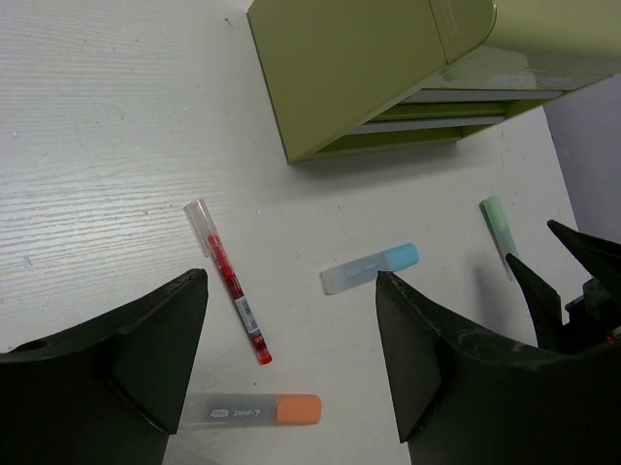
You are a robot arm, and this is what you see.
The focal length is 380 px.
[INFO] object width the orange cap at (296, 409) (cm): 2
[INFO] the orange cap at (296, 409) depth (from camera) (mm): 304
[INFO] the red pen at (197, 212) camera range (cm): 30
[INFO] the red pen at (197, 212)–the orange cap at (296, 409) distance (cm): 18
